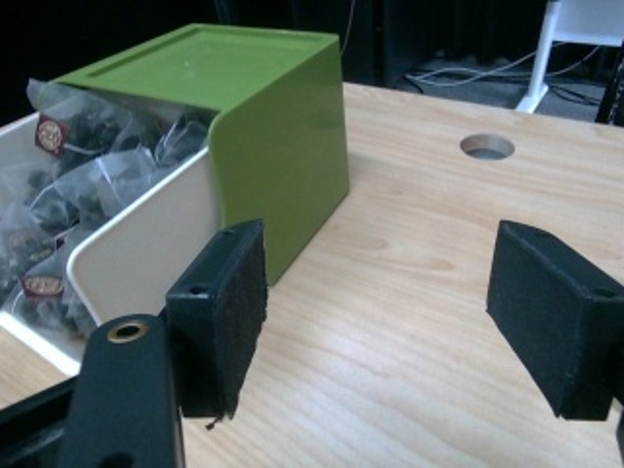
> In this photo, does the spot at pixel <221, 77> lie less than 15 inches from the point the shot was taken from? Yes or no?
Yes
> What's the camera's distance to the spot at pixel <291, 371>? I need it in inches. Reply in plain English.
In camera coordinates, the spot at pixel <291, 371> has a depth of 9.5 inches.
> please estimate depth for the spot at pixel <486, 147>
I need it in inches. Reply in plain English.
From the lens, the spot at pixel <486, 147> is about 16.4 inches away.
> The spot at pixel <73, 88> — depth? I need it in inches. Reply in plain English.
The spot at pixel <73, 88> is at a depth of 10.2 inches.
